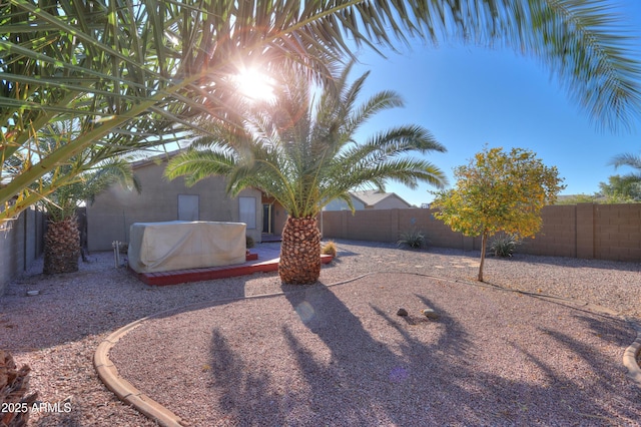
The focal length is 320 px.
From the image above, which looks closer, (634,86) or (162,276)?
(634,86)

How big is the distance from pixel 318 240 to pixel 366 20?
6.01 m

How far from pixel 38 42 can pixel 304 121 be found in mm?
5109

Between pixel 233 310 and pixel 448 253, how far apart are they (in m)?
10.9

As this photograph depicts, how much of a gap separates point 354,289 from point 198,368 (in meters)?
4.15

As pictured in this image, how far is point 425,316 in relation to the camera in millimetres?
5188

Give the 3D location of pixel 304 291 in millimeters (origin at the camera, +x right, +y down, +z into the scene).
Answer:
(-332, 1660, 6871)

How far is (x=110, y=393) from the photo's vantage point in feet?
9.82

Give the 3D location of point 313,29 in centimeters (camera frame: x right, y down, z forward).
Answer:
(-4, -120, 209)

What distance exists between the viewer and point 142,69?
137 centimetres

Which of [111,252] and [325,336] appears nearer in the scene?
[325,336]

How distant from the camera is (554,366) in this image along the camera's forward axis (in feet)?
11.5

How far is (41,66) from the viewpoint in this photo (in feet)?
6.12

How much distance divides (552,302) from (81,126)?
7510 mm

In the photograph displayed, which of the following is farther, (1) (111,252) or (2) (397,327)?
(1) (111,252)

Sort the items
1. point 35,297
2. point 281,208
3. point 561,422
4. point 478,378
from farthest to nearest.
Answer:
point 281,208 > point 35,297 > point 478,378 > point 561,422

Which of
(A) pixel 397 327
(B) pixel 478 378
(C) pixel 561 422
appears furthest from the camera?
(A) pixel 397 327

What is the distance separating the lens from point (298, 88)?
17.8 ft

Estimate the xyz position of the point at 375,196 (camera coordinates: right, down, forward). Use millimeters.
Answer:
(6499, -1968, 38250)

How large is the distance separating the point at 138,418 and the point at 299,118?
17.9 feet

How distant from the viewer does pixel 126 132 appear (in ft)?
4.79

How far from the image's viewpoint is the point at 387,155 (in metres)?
7.13

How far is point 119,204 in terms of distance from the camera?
43.9 ft
